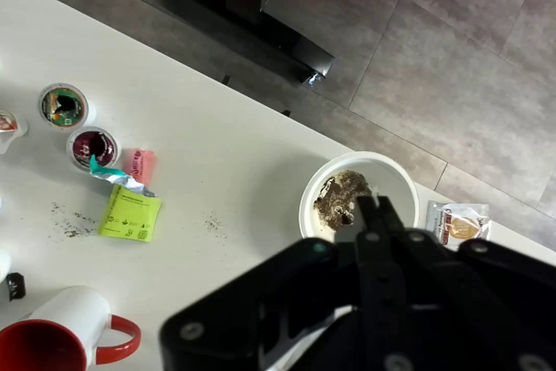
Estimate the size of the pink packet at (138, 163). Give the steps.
Physical size ≈ 3.6 cm
Endpoints: (135, 179), (142, 150)
Size in pixels = √((142 − 135)² + (179 − 150)²) = 30 px
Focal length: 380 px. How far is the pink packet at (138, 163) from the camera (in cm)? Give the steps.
Distance = focal length × physical size / size in pixels = 380 × 3.6 / 30 = 45.6 cm
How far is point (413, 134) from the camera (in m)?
1.439
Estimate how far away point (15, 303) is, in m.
0.450
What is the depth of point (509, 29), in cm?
146.1
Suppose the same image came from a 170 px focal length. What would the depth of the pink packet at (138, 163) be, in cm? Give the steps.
Distance = focal length × physical size / size in pixels = 170 × 3.6 / 30 = 20.4 cm
